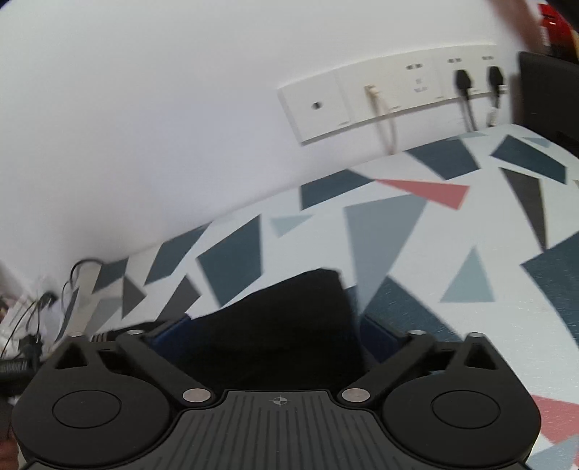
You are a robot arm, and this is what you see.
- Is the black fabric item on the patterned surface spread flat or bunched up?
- Bunched up
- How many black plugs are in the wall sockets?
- There are two black plugs in the wall sockets.
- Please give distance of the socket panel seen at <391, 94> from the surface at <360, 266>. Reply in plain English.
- Taking depth into account, the socket panel seen at <391, 94> and the surface at <360, 266> are 28.2 cm apart.
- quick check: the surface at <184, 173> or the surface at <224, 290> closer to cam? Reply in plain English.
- Out of the surface at <184, 173> and the surface at <224, 290>, closest to the camera is the surface at <224, 290>.
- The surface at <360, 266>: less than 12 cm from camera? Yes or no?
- No
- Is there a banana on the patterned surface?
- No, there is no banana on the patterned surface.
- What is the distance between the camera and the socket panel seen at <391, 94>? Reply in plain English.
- Measured from the camera, the socket panel seen at <391, 94> is 33.1 cm away.
